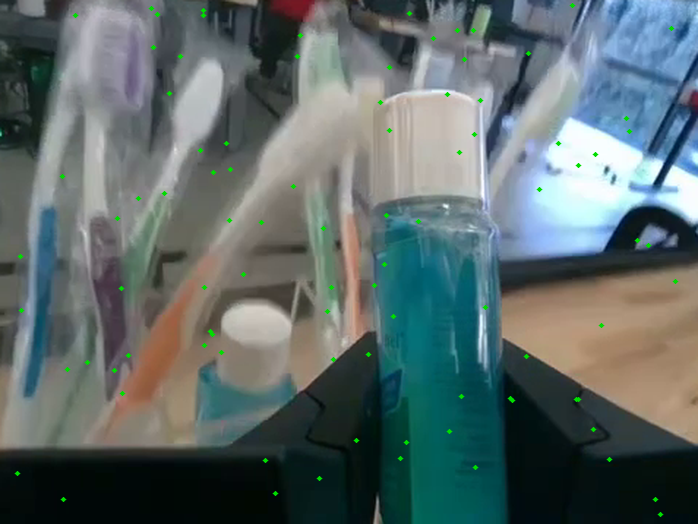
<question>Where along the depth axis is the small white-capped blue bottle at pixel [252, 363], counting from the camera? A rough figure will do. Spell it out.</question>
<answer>One hundred fifty-five millimetres.</answer>
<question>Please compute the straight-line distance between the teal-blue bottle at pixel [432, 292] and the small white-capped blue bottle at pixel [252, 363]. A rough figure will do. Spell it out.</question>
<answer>Ninety-two millimetres.</answer>
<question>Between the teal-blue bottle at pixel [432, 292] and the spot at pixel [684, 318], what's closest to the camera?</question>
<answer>The teal-blue bottle at pixel [432, 292].</answer>
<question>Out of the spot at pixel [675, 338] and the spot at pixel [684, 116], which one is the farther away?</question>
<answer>The spot at pixel [684, 116].</answer>
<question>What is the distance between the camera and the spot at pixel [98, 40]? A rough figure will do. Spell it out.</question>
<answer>One hundred fifty-four millimetres.</answer>
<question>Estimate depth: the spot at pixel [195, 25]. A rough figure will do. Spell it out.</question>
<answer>Two thousand eight hundred fifteen millimetres.</answer>
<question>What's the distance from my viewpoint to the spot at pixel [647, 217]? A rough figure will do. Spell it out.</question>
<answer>Five hundred seventy-five millimetres.</answer>
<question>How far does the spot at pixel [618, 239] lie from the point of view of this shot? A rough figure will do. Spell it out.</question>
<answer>Six hundred four millimetres.</answer>
